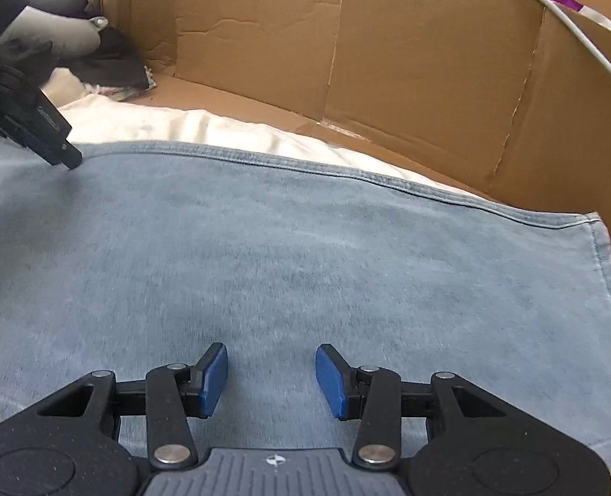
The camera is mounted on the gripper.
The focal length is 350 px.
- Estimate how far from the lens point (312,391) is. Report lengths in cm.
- Somewhere near 14.4 centimetres.
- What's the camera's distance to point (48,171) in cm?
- I'd say 23.1 centimetres.
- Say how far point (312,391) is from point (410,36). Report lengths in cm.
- 33.7 centimetres
